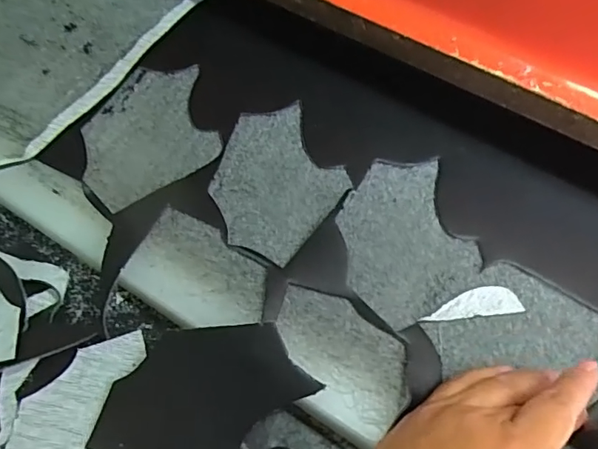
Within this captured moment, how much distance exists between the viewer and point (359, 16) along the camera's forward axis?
0.375m

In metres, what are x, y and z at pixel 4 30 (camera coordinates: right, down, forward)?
(-0.252, -0.166, 0.429)

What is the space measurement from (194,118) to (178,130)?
0.016 metres

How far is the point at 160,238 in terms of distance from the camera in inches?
13.89

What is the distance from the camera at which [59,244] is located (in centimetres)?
37.8

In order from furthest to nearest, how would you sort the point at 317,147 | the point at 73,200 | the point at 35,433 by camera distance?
the point at 317,147 > the point at 73,200 > the point at 35,433

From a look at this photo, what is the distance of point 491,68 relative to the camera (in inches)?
14.20

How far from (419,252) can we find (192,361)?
17.1 cm

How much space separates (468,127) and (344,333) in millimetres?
197

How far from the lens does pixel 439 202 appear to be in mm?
382

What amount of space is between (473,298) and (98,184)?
10.83 inches

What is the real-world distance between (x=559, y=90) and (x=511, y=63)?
35 mm

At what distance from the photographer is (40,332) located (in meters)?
0.345

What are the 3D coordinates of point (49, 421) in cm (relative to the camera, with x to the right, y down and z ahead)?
(-15.8, 12.5, 31.9)

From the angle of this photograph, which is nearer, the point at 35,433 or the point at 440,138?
the point at 35,433

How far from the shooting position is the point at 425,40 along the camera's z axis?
36.8cm

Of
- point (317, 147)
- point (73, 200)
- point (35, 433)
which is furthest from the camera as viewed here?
point (317, 147)

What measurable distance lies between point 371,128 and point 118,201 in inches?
7.98

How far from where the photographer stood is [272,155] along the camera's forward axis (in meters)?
0.392

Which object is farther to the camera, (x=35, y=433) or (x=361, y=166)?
(x=361, y=166)

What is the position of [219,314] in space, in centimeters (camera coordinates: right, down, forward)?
(-5.2, 5.9, 33.2)

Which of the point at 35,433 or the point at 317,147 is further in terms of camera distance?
the point at 317,147

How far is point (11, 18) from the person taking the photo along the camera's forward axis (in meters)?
0.436
